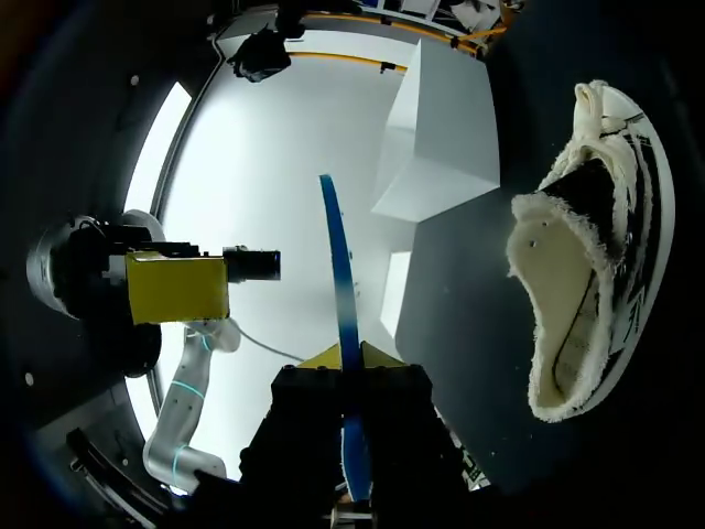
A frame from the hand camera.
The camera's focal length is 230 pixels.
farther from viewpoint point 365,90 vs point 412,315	point 365,90
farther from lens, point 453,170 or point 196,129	point 196,129
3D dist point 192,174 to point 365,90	148cm
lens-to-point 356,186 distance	150cm
